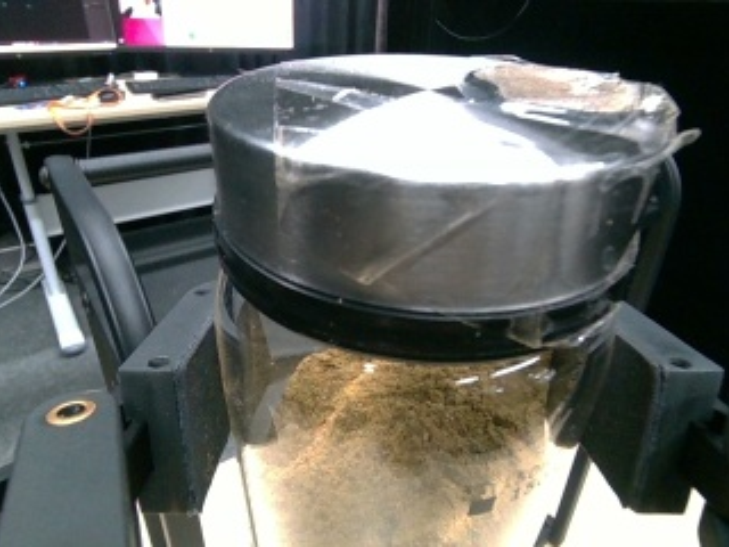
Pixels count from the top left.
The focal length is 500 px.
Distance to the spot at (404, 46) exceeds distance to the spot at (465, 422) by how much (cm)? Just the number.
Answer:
155
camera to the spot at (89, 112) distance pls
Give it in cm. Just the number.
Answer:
131
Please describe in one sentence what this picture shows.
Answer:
A clear jar with a metal lid and a brown, powdery substance inside is held between two black gripper jaws, with a desk and monitors in the background.
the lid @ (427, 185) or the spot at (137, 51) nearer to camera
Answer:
lid @ (427, 185)
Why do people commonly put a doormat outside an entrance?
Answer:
It lets people wipe dirt and moisture from their shoes before they enter.
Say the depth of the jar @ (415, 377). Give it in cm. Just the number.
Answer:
6
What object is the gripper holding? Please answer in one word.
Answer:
Jar
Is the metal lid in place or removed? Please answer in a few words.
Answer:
In place, closed
